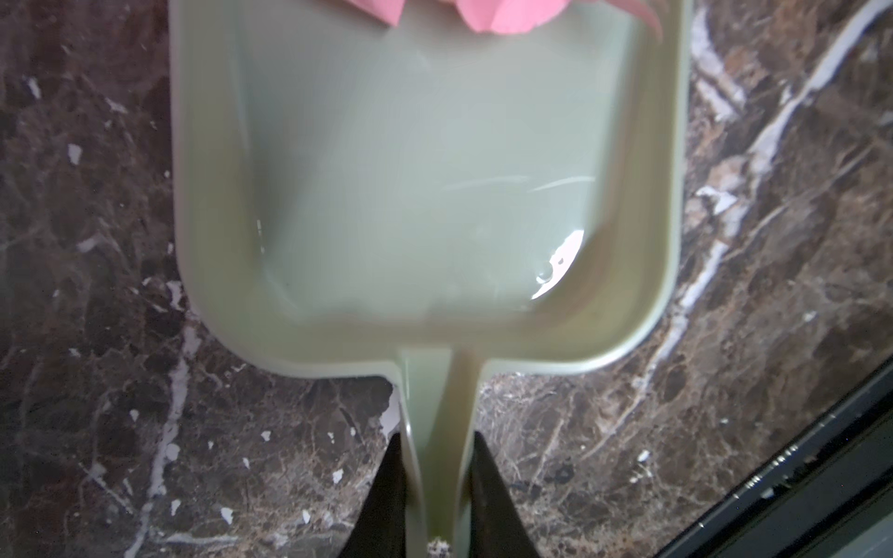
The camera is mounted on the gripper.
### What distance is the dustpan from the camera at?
0.092 metres.

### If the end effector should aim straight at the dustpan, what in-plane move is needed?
0.001 metres to the left; 0.068 metres up.

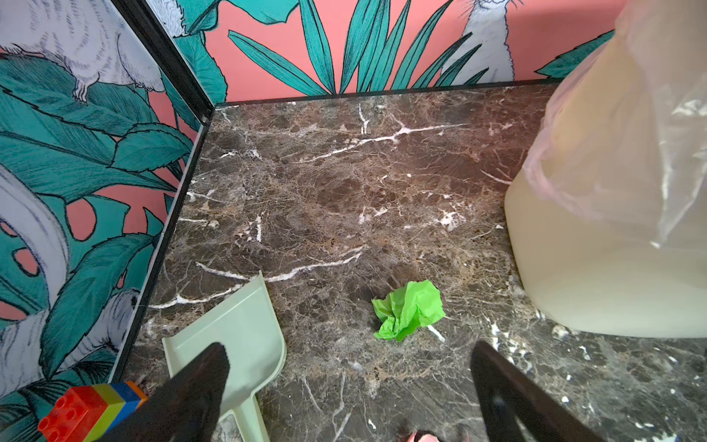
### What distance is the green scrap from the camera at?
0.277 metres.

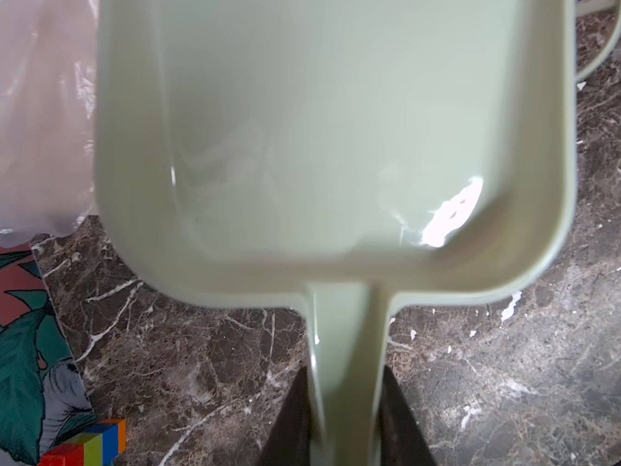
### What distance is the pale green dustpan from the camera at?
0.085 metres.

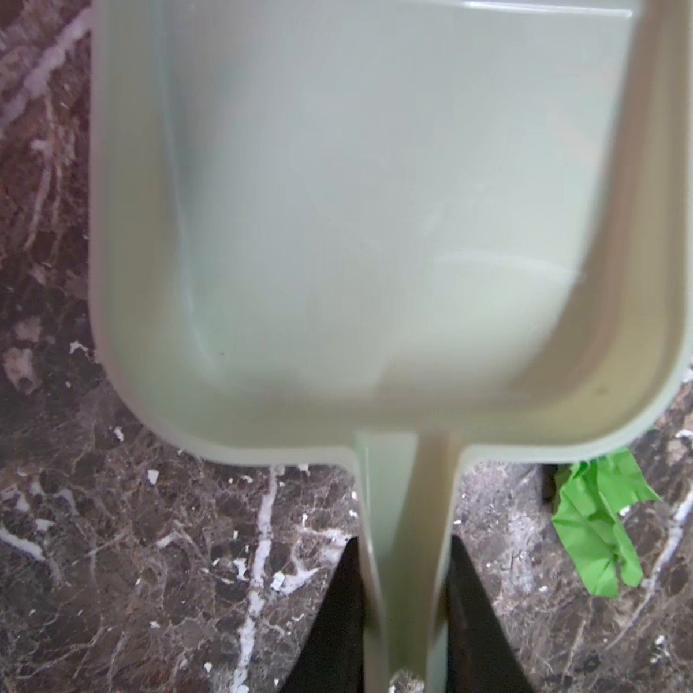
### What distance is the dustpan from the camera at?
0.098 metres.

